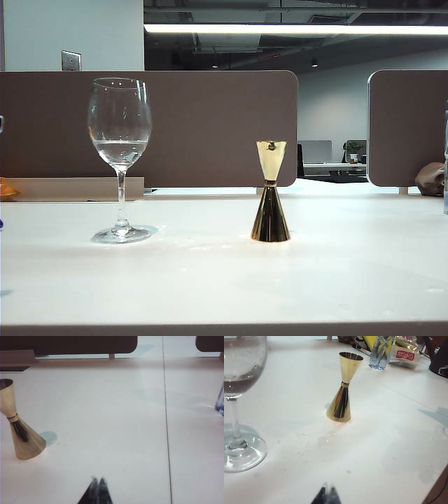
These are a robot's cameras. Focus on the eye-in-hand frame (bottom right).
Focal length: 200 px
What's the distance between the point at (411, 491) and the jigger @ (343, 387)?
0.209 metres

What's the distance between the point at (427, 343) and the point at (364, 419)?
0.594 metres

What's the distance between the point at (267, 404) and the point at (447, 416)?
0.422 metres

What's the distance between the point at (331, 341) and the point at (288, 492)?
0.801 metres

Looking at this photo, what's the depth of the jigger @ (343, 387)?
0.372 metres

